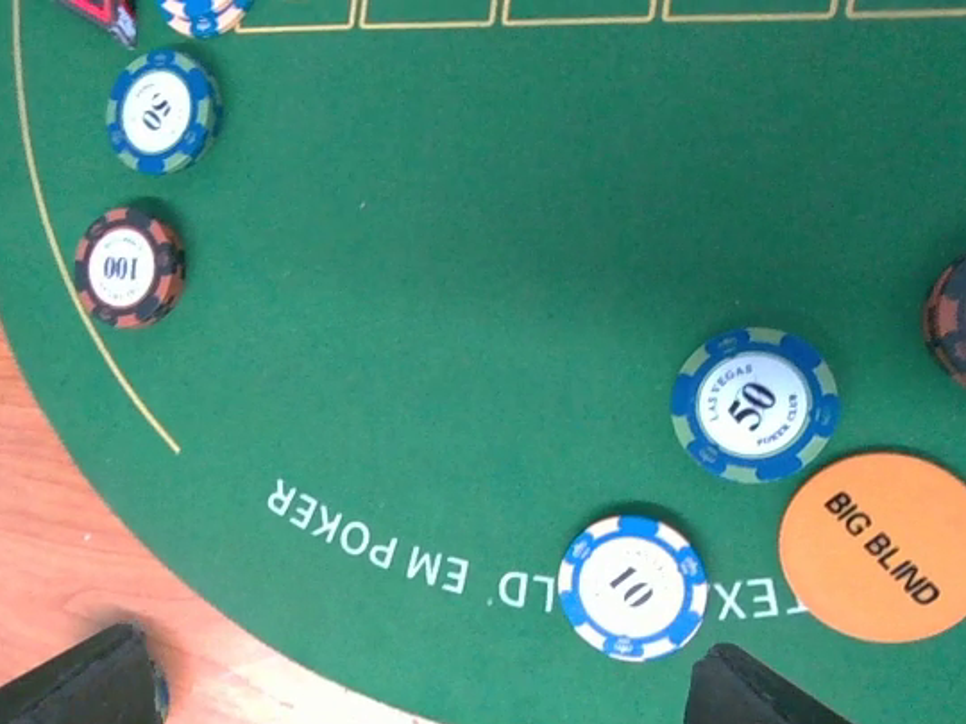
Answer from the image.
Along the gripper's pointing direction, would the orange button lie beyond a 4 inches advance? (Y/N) N
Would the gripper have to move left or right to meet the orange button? right
